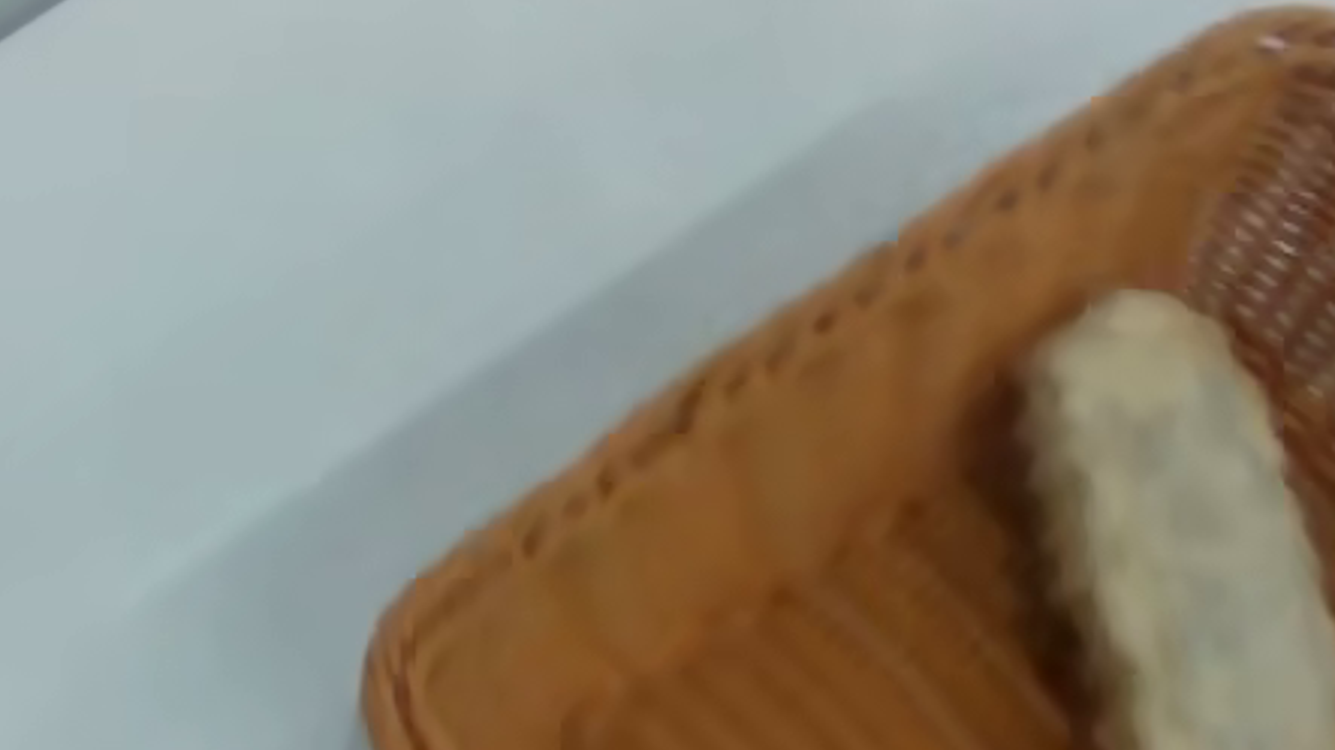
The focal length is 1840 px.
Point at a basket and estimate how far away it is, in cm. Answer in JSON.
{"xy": [736, 694], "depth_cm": 47.9}
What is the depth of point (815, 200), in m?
0.535
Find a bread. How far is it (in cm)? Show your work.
Location: (1179, 537)
Endpoints: (1076, 615), (1316, 555)
Size in the image = sqrt((1316 - 1076)**2 + (615 - 555)**2) = 247 px
Real size ~ 6.0 cm
Distance from the camera = focal length * real size / size in the image = 1840 * 6.0 / 247 = 44.7 cm
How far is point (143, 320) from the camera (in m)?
0.510
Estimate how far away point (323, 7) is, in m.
0.543
